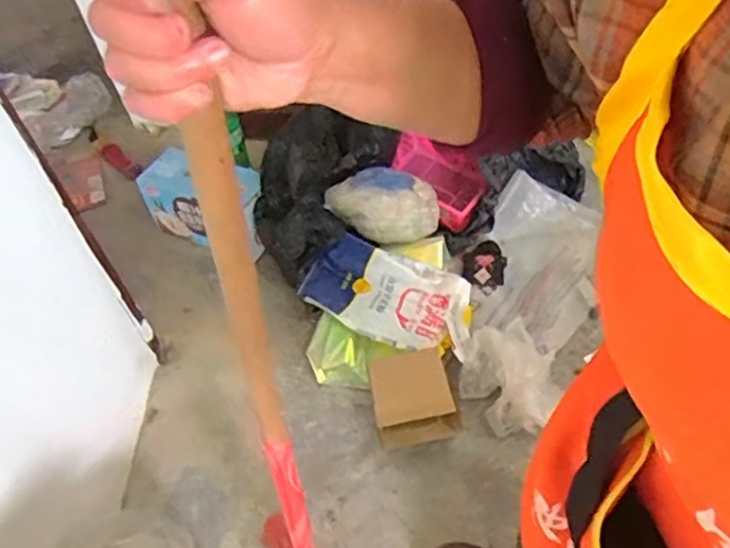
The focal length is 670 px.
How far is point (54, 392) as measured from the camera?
4.523ft

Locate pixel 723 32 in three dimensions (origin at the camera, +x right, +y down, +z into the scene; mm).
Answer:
(108, -73, 201)

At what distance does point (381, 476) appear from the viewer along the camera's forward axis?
1.260 m

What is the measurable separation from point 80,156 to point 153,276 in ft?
2.349

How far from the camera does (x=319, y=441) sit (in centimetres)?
133.3

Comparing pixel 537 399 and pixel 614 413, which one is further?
pixel 537 399

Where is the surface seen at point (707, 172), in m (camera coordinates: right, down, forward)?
(0.101, -0.030, 0.197)

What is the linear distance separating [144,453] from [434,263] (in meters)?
0.731

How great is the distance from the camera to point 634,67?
23.6cm

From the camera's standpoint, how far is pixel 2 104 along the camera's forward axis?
1.046m

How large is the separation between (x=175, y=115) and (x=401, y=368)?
3.463 ft

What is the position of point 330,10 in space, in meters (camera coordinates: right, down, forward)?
(-0.015, -0.112, 0.284)

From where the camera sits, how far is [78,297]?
132.3 cm

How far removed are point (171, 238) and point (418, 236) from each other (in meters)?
0.684

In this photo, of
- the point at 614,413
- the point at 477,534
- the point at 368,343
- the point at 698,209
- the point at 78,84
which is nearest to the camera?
the point at 698,209

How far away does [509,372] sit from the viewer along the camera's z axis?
1.260 m

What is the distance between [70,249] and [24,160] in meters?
0.201

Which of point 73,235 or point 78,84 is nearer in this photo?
point 73,235

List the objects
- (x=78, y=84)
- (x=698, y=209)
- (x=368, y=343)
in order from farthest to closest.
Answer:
(x=78, y=84), (x=368, y=343), (x=698, y=209)

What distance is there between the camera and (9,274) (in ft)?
3.918

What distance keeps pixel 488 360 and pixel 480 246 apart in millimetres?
330

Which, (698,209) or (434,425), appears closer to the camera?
(698,209)

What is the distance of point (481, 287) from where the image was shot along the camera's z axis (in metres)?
1.501
